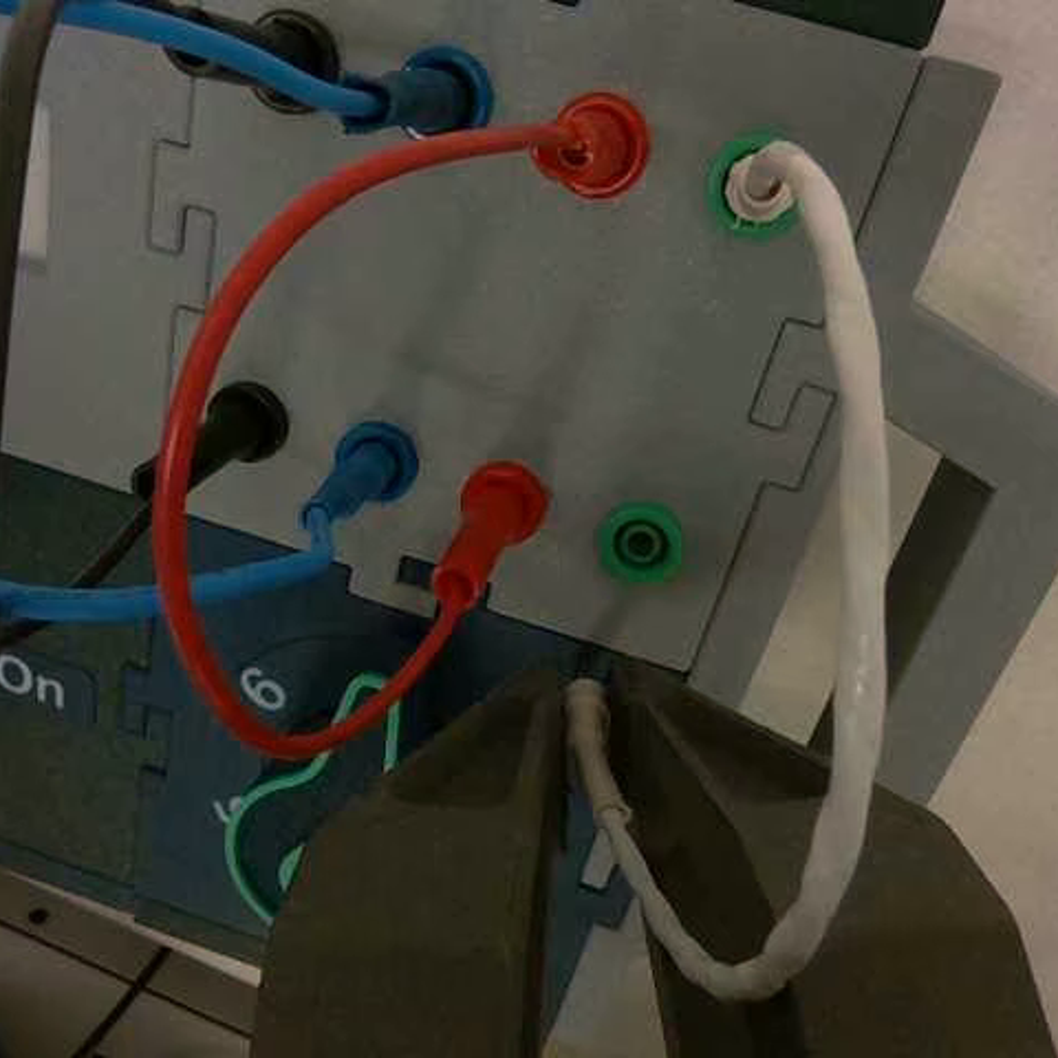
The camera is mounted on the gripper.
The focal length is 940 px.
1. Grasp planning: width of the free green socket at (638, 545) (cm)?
1.3 cm
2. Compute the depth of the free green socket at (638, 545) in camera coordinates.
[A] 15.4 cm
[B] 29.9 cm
[A]
